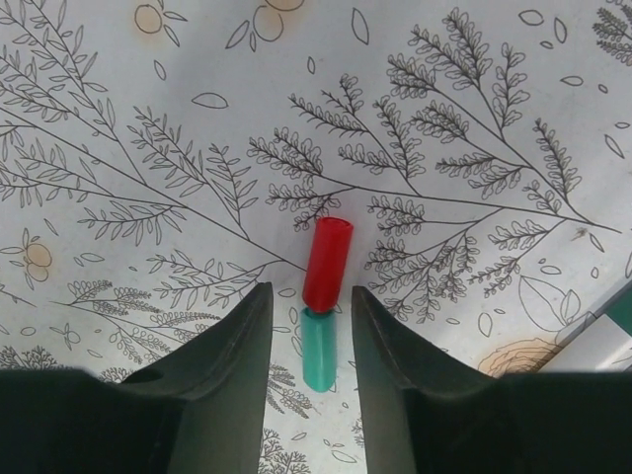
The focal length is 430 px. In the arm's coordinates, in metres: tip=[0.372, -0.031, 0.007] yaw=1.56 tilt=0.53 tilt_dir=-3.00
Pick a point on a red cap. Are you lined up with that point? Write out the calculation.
Red cap: pixel (335, 229)
Where the gripper would land: (315, 295)
Error right in the image ≈ 0.007 m
Error up in the image ≈ 0.025 m
Image right, in the arm's axes = (cos(yaw), sin(yaw)) = (cos(1.56), sin(1.56)) = (0.011, 1.000)
Image up, in the arm's axes = (-sin(yaw), cos(yaw)) = (-1.000, 0.011)
Move = error right * image right + error up * image up = 0.007 * (0.011, 1.000) + 0.025 * (-1.000, 0.011) = (-0.025, 0.007) m
Target = tip + move = (0.372, -0.031) + (-0.025, 0.007) = (0.347, -0.024) m
Length of the move = sqrt((-0.025)^2 + 0.007^2) = 0.026 m
Lined up (within 0.02 m)? 0.026 >= 0.02, so no
